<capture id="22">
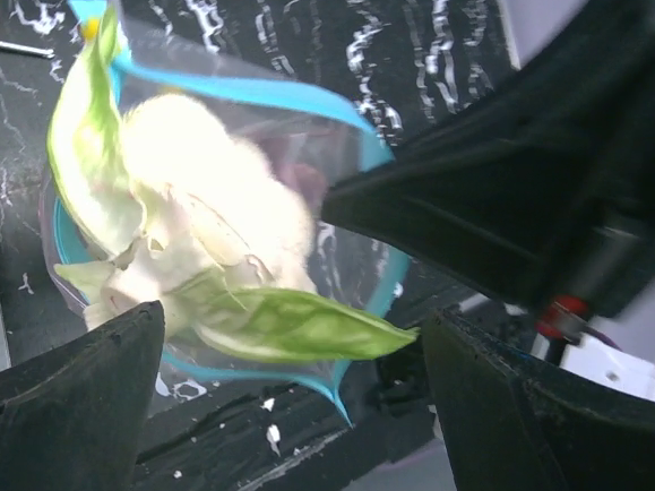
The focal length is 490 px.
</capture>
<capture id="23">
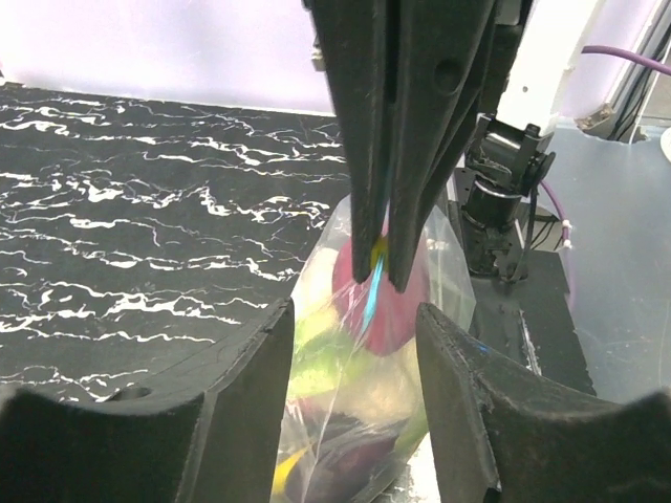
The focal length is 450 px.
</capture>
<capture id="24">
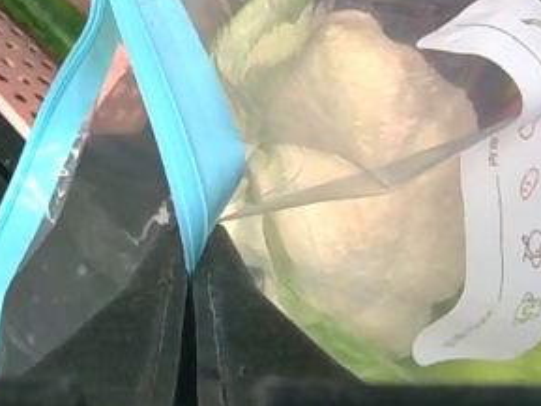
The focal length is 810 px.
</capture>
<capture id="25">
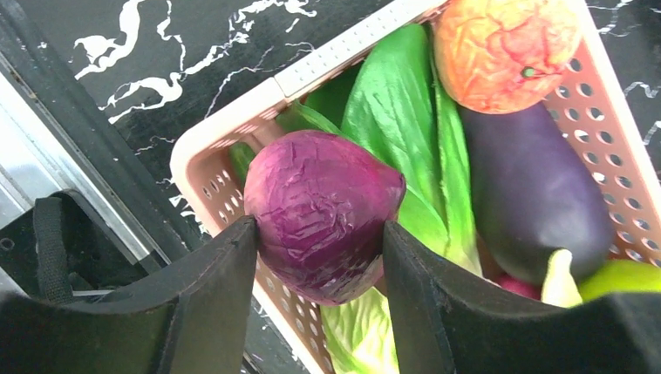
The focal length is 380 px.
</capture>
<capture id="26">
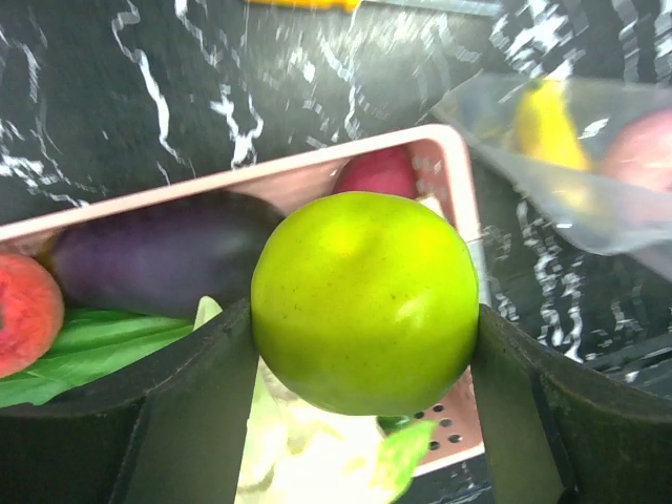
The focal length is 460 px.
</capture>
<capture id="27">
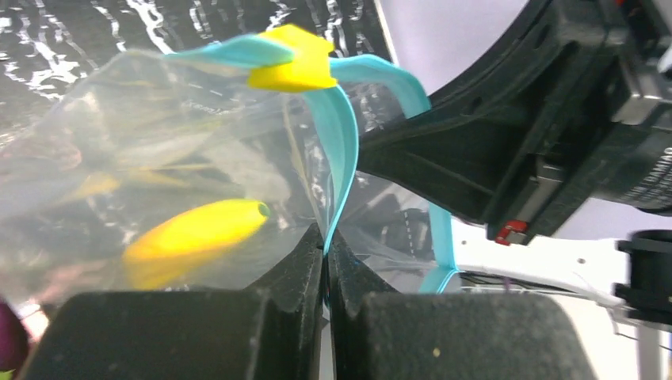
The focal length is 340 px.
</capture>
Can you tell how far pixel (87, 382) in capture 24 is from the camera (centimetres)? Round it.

8 centimetres.

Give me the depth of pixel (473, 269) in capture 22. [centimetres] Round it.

17 centimetres.

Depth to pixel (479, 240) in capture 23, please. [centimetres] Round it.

54 centimetres.

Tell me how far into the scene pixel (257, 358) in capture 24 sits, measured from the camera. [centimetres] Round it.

9 centimetres.

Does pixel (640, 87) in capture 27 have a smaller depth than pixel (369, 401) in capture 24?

No.

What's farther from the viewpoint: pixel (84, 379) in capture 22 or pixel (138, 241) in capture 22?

Pixel (138, 241) in capture 22.

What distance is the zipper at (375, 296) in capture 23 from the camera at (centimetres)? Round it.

16 centimetres.

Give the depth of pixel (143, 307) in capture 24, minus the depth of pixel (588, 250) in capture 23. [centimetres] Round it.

-44 centimetres.

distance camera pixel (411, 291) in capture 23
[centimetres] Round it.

18 centimetres.

